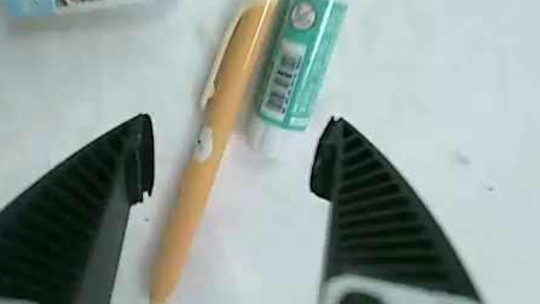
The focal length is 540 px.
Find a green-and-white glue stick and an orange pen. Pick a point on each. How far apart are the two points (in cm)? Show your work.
Green-and-white glue stick: pixel (313, 16), depth ≈ 20.5 cm
Orange pen: pixel (239, 54), depth ≈ 21.0 cm
Offset in the image plane ≈ 3.1 cm
Depth offset = 21.0 - 20.5 = 0.5 cm
Total distance = sqrt(offset in the image plane^2 + depth offset^2) = sqrt(3.1^2 + 0.5^2) = 3.1 cm
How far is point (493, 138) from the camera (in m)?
0.21
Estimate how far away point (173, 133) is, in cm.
21.6
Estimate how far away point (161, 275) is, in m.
0.23
